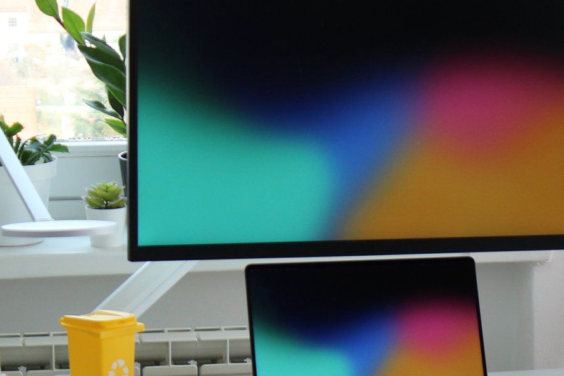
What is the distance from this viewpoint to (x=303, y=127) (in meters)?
1.46

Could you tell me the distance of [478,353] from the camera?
5.03 ft

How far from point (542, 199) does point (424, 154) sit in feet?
0.57

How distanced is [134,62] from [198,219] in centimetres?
21

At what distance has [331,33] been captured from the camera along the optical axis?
1453mm

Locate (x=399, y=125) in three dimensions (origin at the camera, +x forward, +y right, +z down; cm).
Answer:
(148, 15, -8)

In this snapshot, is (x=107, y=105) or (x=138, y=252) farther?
(x=107, y=105)

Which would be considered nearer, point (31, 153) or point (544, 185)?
point (544, 185)

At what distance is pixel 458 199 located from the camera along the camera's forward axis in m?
1.51

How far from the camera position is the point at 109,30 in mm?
2111

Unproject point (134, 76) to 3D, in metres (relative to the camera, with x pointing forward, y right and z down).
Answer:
(1.43, -0.17, -0.13)

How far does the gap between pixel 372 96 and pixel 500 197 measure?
217 mm

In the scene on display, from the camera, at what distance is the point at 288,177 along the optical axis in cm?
147

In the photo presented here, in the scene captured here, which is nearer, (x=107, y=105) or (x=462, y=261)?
(x=462, y=261)

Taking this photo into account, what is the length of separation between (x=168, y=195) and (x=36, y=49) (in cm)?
76

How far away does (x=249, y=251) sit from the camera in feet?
4.88

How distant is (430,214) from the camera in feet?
4.94

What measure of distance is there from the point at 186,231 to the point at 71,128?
735mm

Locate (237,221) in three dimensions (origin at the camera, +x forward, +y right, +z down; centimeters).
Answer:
(148, -5, 4)

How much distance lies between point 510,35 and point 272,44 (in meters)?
0.30

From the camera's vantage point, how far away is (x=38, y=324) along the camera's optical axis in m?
2.01
